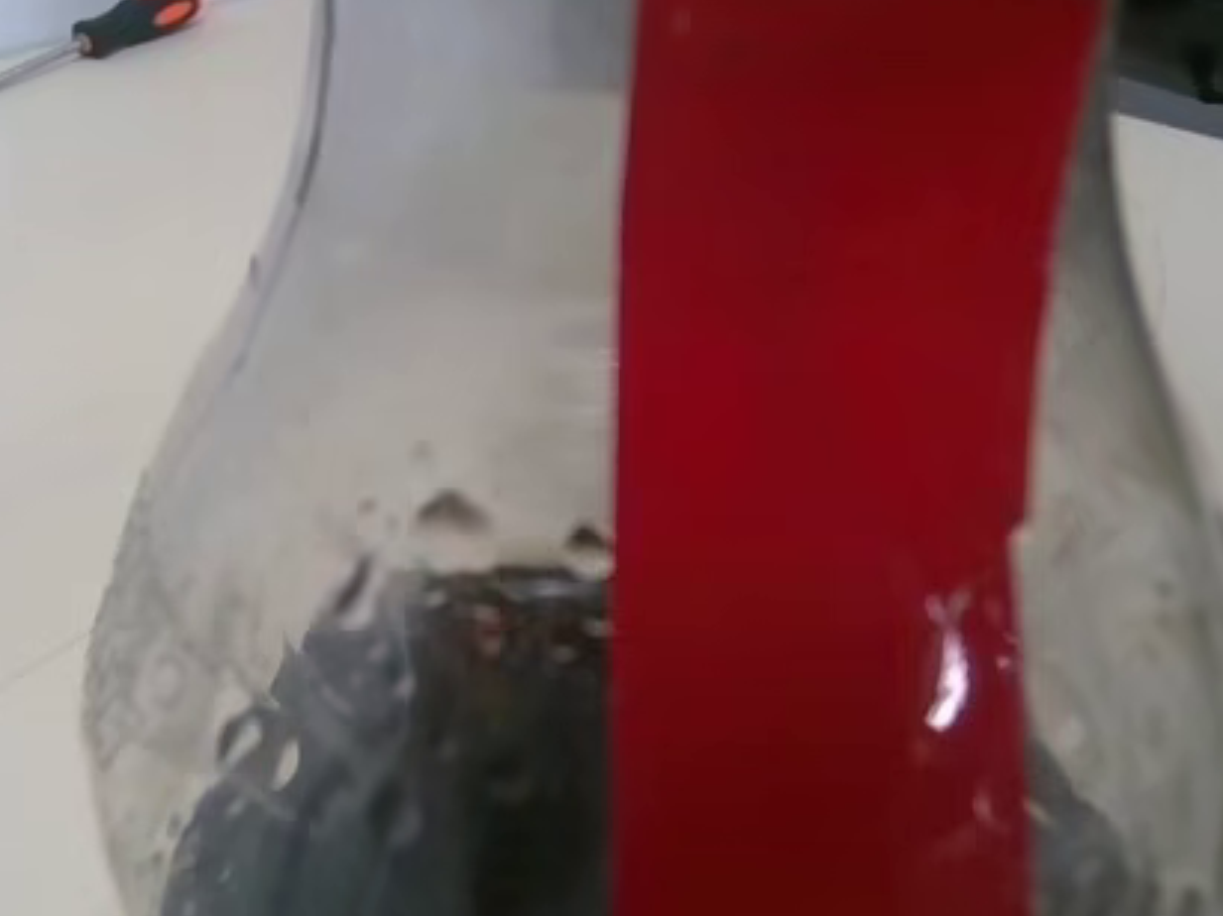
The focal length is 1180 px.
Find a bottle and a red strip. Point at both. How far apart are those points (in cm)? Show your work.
Bottle: pixel (682, 703), depth ~ 7.3 cm
Red strip: pixel (852, 138), depth ~ 7.8 cm
Offset across the image ~ 3.9 cm
Depth offset = 7.8 - 7.3 = 0.5 cm
Distance = sqrt(offset across the image**2 + depth offset**2) = sqrt(3.9**2 + 0.5**2) = 3.9 cm
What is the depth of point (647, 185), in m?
0.08
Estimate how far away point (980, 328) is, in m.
0.08
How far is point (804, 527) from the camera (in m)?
0.08
